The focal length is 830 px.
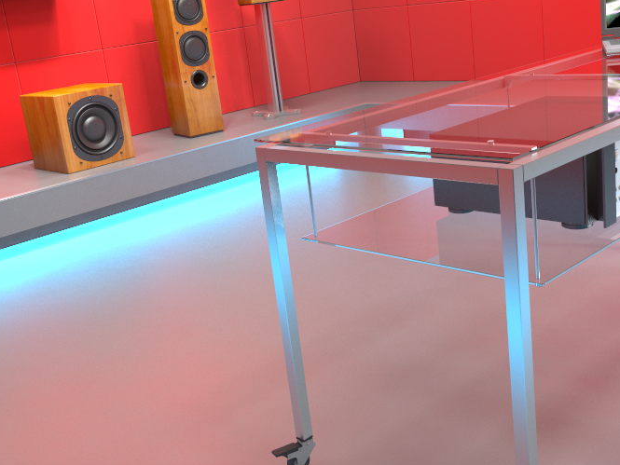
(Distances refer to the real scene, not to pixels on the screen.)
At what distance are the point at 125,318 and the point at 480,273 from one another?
5.29 feet

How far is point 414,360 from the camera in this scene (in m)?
2.12

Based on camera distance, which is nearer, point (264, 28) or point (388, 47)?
point (264, 28)

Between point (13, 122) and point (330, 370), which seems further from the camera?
point (13, 122)

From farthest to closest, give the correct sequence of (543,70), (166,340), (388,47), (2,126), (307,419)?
(388,47) → (2,126) → (166,340) → (543,70) → (307,419)

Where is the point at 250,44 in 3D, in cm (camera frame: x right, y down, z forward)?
(-38, -119, 520)

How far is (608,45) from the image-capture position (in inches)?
83.5

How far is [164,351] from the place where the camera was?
2.36 metres

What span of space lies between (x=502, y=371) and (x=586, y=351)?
0.23 meters

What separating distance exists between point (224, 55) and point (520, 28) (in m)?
1.79

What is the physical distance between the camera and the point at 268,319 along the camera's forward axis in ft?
8.21

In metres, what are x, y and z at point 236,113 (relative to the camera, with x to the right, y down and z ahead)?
(-0.46, -0.74, 5.11)

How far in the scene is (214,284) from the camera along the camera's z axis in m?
2.86

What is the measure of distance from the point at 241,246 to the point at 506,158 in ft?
7.24

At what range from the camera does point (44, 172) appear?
3.93 m

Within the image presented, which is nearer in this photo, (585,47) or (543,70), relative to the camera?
(543,70)

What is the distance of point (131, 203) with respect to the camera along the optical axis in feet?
13.4

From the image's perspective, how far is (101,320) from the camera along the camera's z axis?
8.76ft

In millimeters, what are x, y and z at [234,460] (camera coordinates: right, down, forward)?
(-160, 486, 1767)

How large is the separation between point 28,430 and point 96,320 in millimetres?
686

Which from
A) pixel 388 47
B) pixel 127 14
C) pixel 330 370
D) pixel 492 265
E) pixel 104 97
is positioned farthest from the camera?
pixel 388 47

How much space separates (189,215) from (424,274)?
147 cm

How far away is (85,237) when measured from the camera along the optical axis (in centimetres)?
368
